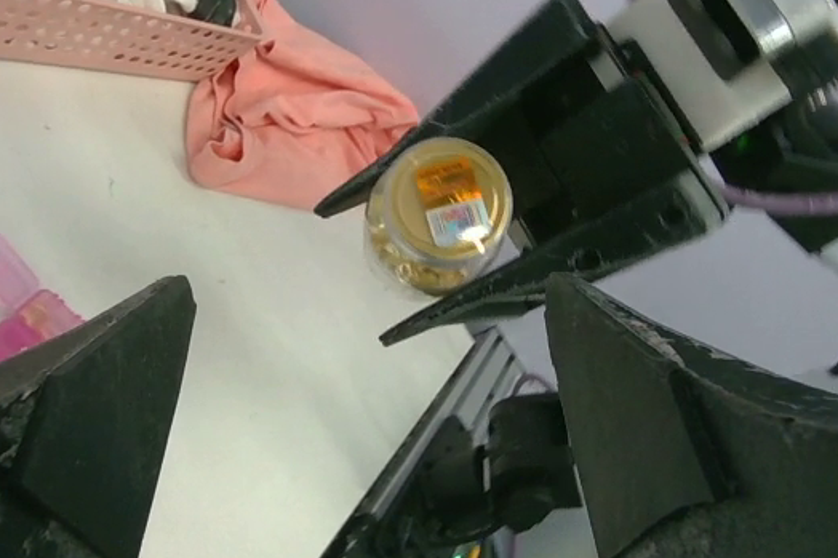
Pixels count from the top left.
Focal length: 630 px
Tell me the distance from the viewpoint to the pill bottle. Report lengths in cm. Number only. 19.1
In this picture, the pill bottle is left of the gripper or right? right
